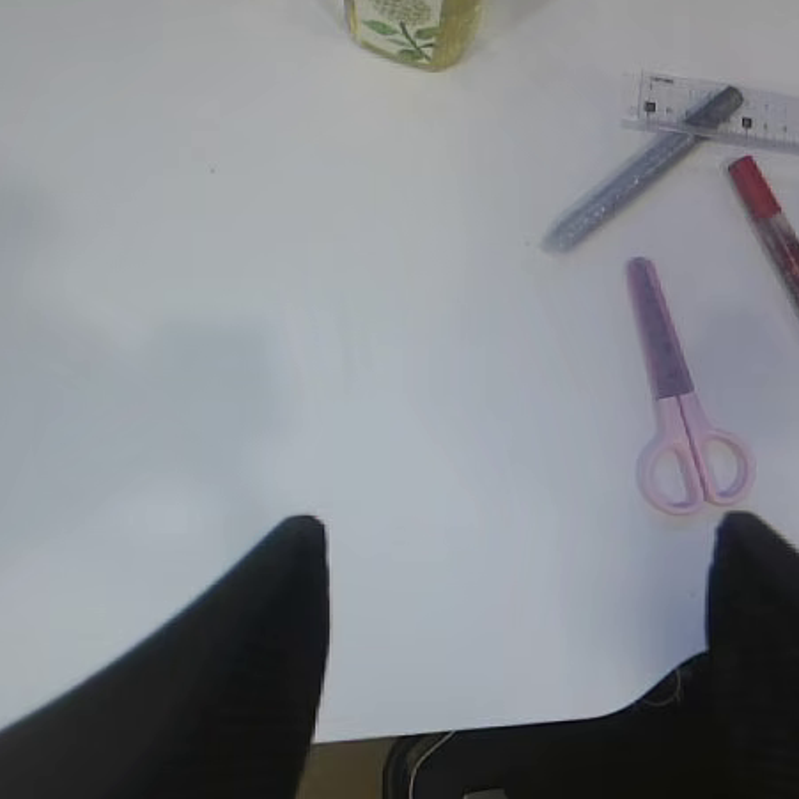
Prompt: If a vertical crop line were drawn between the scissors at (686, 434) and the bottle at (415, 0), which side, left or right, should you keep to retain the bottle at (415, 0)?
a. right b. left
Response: b. left

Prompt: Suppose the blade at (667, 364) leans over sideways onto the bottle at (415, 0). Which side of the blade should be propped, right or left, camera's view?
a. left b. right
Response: a. left

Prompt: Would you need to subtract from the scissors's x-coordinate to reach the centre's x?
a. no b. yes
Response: b. yes

